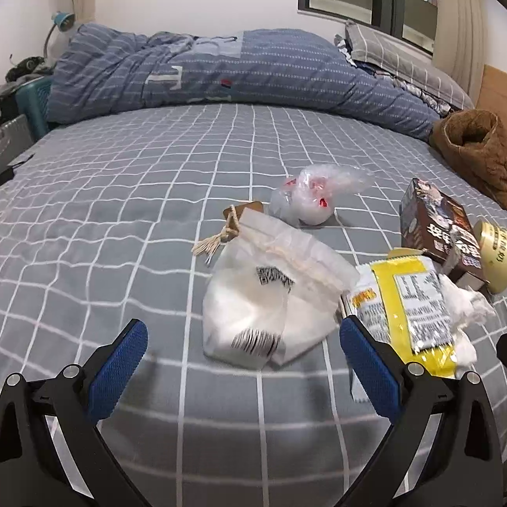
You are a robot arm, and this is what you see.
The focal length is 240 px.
Measured from the camera, the farther of the grey checked bed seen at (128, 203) and the yellow snack wrapper is the grey checked bed.
Measured from the camera, the farther of the brown box and the blue striped duvet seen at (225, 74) is the blue striped duvet.
Width-wise, the white drawstring pouch comes in at 3.6 in.
